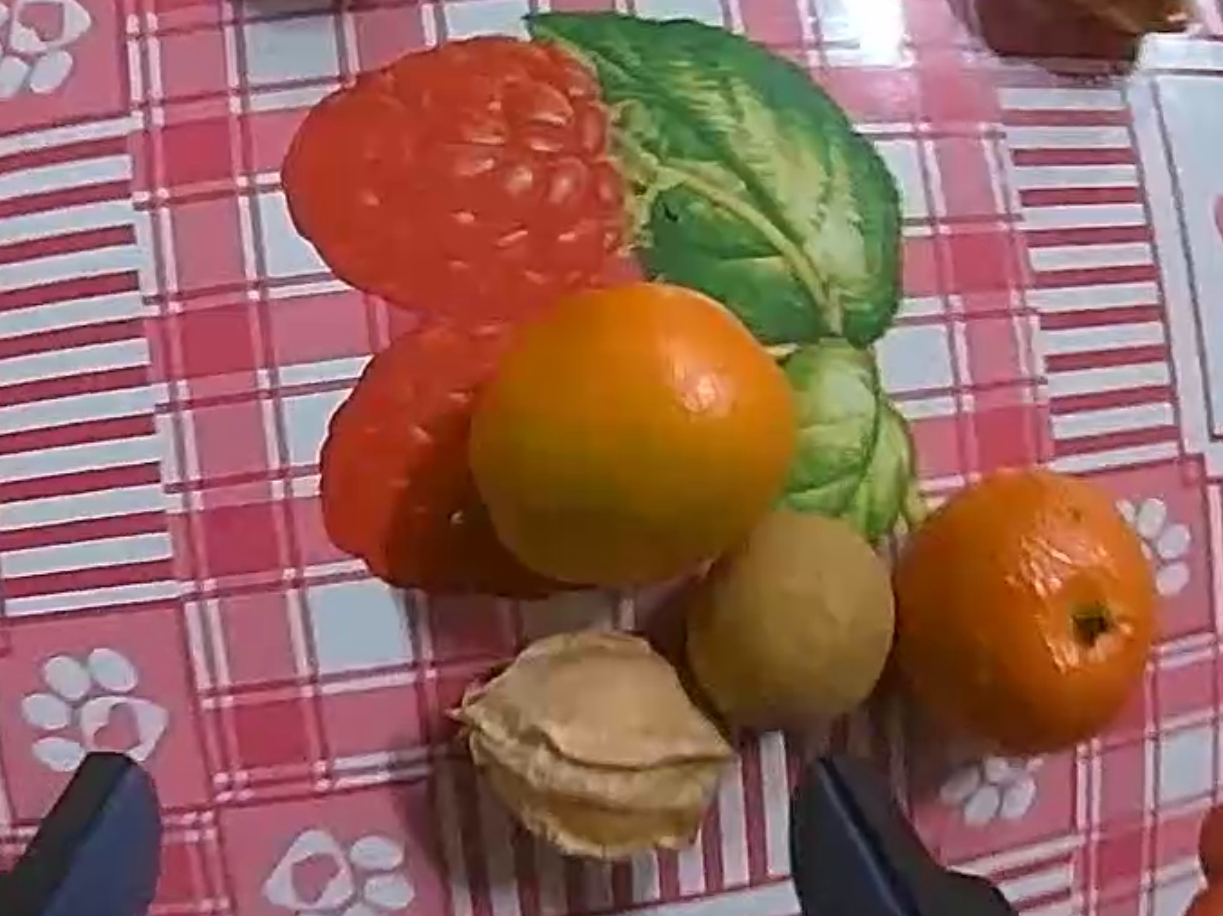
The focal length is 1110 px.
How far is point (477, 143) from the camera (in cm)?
14.3
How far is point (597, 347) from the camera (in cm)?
11.9
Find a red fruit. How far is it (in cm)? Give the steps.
Location: (454, 179)
Endpoints: (309, 239), (607, 140)
Span in the image = √((607 - 309)² + (239 - 140)²) = 314 px
Actual span ≈ 4.2 cm
Distance = focal length × actual span / span in the image = 1110 × 4.2 / 314 = 14.8 cm
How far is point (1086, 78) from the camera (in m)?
0.148
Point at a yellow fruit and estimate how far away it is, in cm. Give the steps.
Location: (634, 432)
Endpoints: (481, 491), (780, 372)
Span in the image = √((780 - 481)² + (491 - 372)²) = 322 px
Actual span ≈ 3.6 cm
Distance = focal length × actual span / span in the image = 1110 × 3.6 / 322 = 12.4 cm
